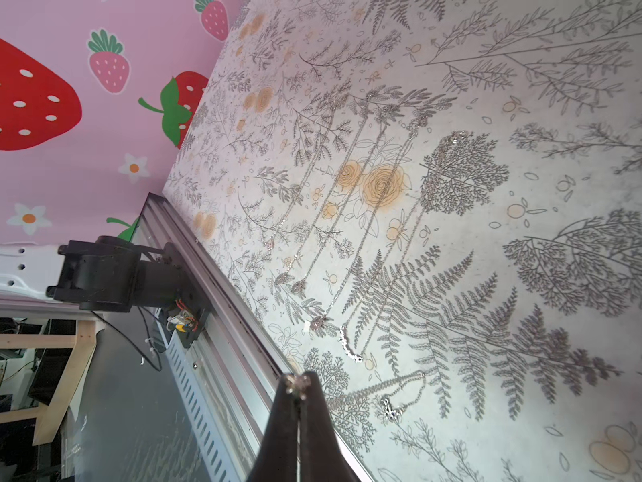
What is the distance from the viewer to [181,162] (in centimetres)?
55.0

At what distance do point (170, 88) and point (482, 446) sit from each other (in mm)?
723

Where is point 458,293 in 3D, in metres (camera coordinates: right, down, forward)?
(0.094, 0.033, 0.197)

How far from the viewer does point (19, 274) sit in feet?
0.877

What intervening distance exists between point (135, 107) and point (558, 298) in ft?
2.329

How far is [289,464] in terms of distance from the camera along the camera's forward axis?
0.202 ft

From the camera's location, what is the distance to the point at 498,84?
0.212 metres

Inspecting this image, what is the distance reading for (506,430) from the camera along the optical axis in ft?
0.551

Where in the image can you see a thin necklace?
(391, 411)

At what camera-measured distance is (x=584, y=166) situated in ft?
0.569

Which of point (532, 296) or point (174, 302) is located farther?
point (174, 302)

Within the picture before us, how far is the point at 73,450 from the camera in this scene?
0.543m

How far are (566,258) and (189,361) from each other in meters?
0.402

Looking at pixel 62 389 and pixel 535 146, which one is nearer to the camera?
pixel 535 146

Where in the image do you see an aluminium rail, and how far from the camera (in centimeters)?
(234, 300), 34.5 centimeters

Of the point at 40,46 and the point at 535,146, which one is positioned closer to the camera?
the point at 535,146

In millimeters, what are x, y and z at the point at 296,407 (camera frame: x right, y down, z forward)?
(-7, 45, 79)

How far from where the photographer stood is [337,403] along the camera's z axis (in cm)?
23.0

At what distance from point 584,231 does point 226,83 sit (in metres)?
0.543
